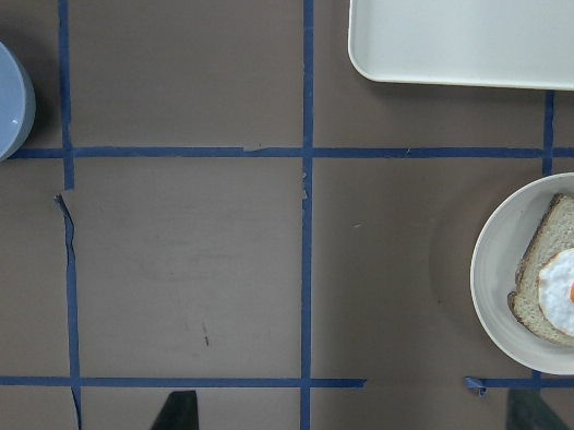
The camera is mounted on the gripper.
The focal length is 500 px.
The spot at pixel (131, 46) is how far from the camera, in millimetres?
About 506 mm.
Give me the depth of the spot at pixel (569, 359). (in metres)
About 0.50 m.
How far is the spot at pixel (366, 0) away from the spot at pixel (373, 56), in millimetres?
About 54 mm.
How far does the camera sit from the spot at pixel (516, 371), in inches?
About 20 in.
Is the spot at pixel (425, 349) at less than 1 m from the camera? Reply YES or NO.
YES.
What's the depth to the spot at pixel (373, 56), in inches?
About 19 in.
